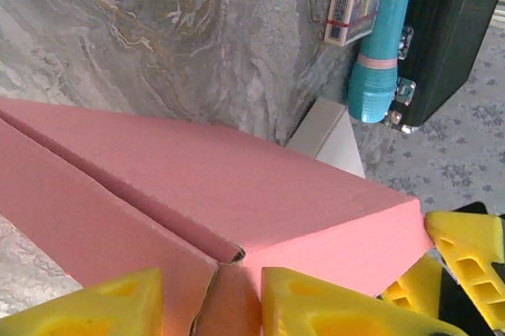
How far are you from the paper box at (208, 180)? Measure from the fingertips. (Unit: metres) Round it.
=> 0.06 metres
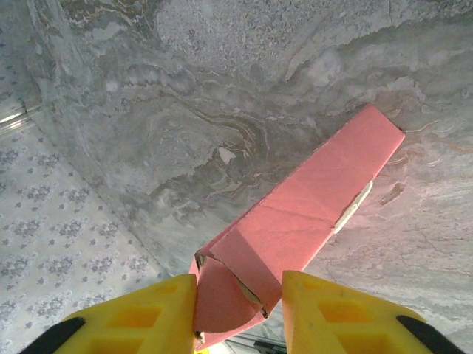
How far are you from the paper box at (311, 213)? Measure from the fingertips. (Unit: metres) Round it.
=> 0.04 metres
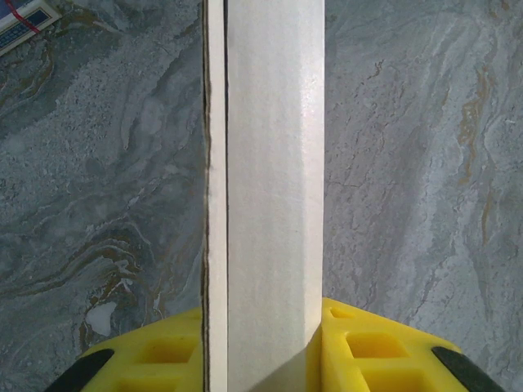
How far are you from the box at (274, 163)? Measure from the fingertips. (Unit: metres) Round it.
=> 0.05 metres
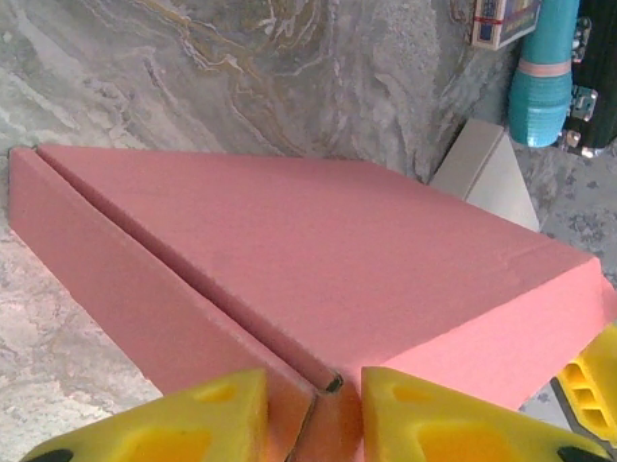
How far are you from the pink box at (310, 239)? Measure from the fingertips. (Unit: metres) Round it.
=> 0.07 metres
